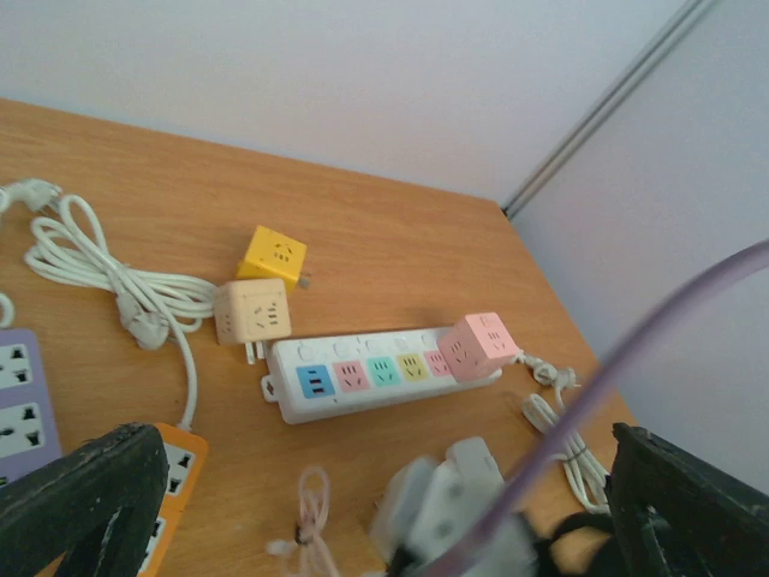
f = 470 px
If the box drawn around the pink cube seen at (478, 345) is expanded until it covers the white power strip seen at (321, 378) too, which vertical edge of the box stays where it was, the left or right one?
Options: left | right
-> right
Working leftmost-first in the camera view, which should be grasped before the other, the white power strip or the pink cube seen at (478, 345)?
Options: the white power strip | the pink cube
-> the white power strip
